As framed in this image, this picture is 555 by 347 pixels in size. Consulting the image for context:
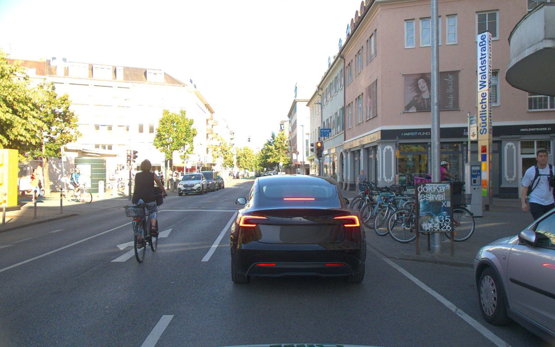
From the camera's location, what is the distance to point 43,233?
42.9 ft

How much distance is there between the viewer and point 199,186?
113 feet

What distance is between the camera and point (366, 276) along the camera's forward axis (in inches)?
249

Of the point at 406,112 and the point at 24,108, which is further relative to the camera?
the point at 406,112

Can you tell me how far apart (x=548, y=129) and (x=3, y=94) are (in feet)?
86.1

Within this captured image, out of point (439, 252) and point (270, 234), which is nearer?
point (270, 234)

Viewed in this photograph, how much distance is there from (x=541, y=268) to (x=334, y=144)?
4229 cm

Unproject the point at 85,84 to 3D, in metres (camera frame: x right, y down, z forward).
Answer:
(-32.62, -13.64, 77.43)

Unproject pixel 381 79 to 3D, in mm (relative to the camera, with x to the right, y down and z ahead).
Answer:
(5881, -5104, 27440)

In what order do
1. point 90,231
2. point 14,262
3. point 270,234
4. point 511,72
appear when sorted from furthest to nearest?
point 90,231, point 511,72, point 14,262, point 270,234

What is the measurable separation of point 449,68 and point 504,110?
12.0 feet

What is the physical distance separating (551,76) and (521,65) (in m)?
1.79

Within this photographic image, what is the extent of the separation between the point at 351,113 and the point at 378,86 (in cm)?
862

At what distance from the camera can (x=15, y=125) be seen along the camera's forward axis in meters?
20.3

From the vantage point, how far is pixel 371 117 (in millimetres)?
29907

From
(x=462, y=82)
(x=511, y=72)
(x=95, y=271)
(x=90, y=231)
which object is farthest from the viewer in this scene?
(x=462, y=82)

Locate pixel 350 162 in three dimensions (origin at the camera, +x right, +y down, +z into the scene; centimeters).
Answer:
(547, -63, 3746)

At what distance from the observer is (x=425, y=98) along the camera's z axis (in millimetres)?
26639

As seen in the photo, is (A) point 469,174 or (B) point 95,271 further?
(A) point 469,174

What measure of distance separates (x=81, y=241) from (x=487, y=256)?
8.98 m

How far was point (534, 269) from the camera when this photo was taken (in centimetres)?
410

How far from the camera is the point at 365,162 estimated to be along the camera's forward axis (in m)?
32.5

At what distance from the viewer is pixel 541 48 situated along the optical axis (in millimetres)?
8877
